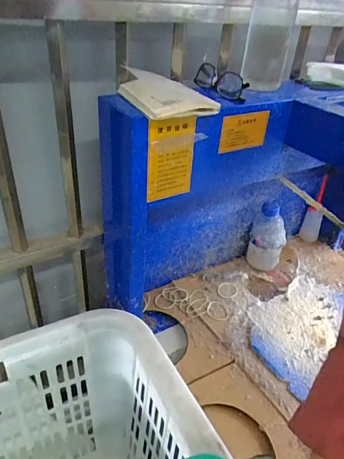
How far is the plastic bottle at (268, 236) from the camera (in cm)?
92.4
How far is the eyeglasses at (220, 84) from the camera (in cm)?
61.9
